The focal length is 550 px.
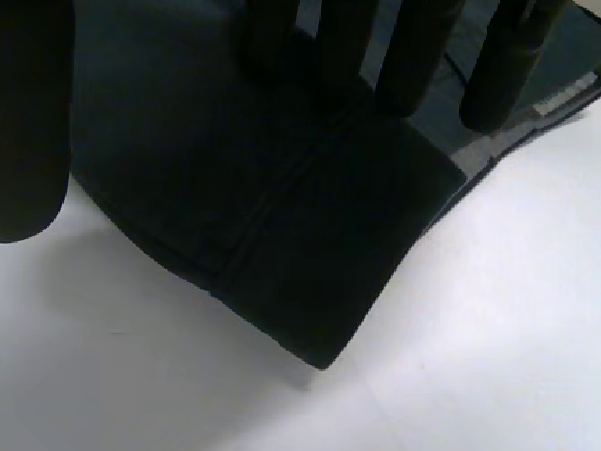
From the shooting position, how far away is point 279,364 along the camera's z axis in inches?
6.50

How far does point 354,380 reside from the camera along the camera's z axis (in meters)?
0.176

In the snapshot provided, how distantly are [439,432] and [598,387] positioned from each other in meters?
0.102

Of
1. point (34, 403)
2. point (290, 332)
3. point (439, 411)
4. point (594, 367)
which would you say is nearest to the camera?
point (34, 403)

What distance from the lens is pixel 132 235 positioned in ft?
0.522

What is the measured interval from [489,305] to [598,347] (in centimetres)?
6.8

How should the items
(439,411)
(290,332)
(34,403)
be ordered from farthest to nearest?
(439,411)
(290,332)
(34,403)

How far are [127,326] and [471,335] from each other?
0.134 meters

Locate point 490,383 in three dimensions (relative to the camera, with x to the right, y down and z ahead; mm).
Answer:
(70, 59, 208)

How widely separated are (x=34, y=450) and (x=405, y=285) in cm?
13.9

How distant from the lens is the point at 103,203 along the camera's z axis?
0.527 feet

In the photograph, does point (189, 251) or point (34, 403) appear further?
point (189, 251)

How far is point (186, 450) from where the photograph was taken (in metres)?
0.137

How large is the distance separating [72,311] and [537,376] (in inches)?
7.06

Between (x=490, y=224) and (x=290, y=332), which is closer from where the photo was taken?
(x=290, y=332)

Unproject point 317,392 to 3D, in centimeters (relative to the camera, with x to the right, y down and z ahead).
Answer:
(0.5, 5.0, 16.6)

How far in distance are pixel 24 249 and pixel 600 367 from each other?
0.241 meters

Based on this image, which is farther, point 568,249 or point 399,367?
point 568,249

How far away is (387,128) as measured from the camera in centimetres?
15.5

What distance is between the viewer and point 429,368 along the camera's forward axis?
0.644 ft

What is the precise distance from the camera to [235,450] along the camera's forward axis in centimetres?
14.4

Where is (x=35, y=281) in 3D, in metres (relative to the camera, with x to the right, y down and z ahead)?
(-0.069, 0.015, 0.139)

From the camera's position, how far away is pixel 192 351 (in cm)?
15.2
